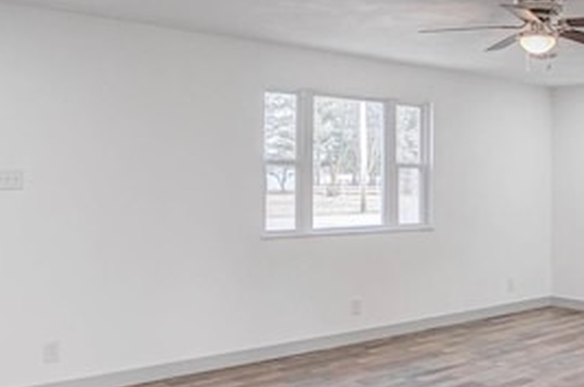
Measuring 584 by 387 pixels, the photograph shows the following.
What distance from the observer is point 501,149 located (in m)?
8.15

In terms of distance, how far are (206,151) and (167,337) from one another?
139cm

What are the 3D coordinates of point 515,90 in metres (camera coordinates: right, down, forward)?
(2.33, -1.07, 8.24)

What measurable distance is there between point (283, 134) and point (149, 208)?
1360 mm

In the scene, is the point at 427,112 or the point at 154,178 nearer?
the point at 154,178

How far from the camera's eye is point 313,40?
6.12 meters

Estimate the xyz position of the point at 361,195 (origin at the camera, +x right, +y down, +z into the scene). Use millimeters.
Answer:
(639, 26, 7166)

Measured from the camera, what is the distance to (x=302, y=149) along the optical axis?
6664 millimetres

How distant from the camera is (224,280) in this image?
614 centimetres

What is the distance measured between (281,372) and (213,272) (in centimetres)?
91

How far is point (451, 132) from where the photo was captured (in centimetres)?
768

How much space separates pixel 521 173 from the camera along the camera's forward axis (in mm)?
8357

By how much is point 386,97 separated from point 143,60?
2309 millimetres

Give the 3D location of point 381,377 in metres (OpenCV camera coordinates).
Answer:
(0.66, 1.35, 5.71)

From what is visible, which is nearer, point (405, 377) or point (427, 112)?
point (405, 377)

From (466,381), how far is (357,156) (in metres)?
2.42

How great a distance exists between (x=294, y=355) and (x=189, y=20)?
106 inches

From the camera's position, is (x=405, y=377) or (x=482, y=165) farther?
(x=482, y=165)

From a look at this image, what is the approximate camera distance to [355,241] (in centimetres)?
697

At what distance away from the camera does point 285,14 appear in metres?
5.19

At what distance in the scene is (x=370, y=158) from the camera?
724cm
